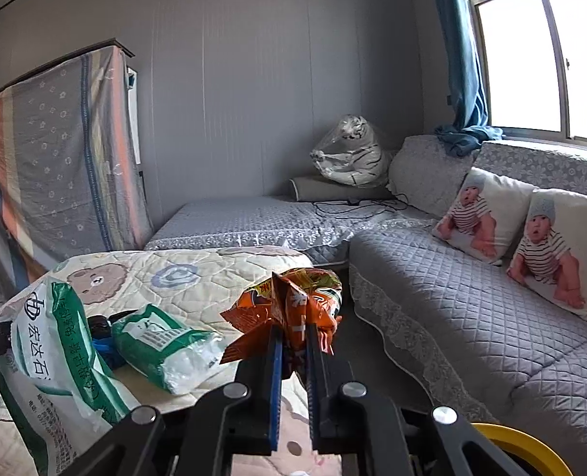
Question: is the spot at pixel (x=440, y=347) more distant from the lens than the orange foil snack packet
Reply YES or NO.
Answer: YES

Question: Work out how much farther the spot at pixel (x=207, y=14) lies from the camera than the spot at pixel (x=517, y=359) does. (Unit: cm)
Answer: Looks like 128.6 cm.

